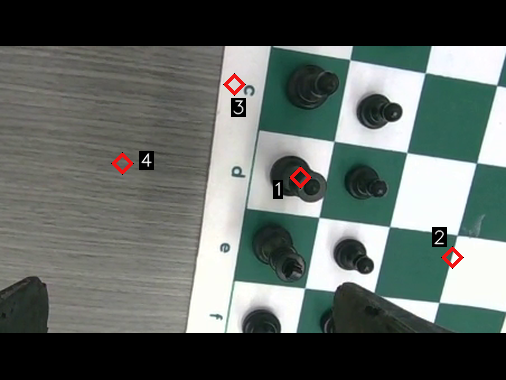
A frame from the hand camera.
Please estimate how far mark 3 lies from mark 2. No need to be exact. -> 14 centimetres
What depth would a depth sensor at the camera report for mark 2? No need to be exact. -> 26 centimetres
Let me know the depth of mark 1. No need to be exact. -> 20 centimetres
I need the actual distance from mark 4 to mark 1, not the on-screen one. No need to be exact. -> 8 centimetres
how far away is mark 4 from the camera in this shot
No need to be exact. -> 22 centimetres
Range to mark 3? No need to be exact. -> 22 centimetres
